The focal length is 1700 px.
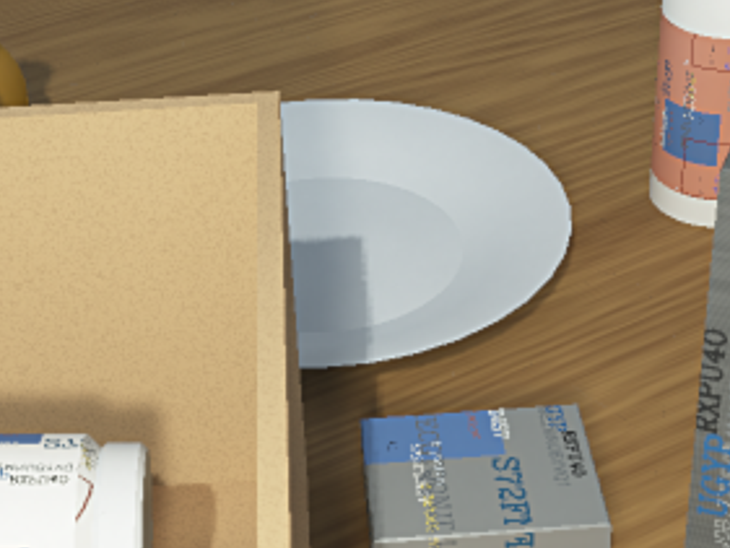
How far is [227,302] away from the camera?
624mm

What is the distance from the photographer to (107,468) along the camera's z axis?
536 millimetres

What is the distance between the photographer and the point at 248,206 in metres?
0.601

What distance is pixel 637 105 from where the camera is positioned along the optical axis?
92.2cm

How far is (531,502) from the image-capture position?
0.618 metres

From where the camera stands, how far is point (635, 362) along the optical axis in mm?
731

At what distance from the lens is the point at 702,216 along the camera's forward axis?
81.6cm

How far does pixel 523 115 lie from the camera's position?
0.917 m
